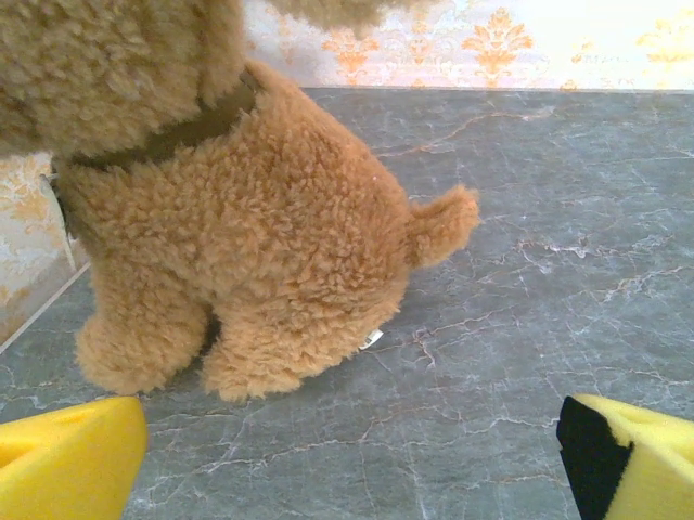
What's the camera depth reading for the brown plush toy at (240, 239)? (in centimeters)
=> 15.3 cm
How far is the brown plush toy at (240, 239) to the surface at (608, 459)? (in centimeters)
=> 12.3 cm
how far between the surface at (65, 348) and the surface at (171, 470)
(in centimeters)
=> 10.7 cm
